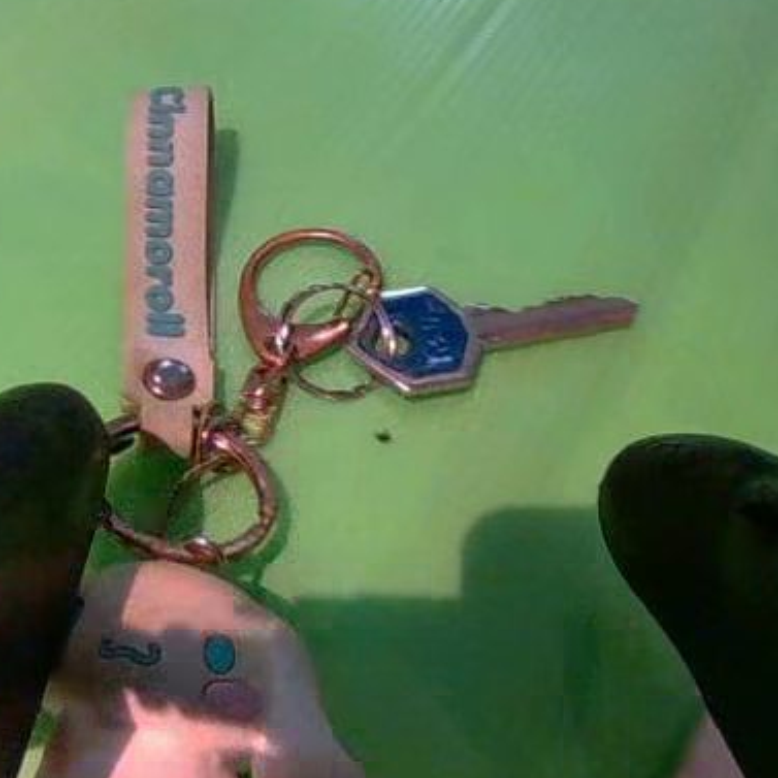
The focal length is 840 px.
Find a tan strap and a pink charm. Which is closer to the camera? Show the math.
Tan strap: pixel (153, 234), depth ~ 13.2 cm
Pink charm: pixel (180, 729), depth ~ 8.8 cm
Depths: 8.8 < 13.2
Closer to the camera: pink charm
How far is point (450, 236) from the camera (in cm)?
14.1
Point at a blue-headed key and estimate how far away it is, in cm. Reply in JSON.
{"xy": [465, 331], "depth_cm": 12.8}
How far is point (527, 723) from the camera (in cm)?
10.5
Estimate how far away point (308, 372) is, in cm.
13.1
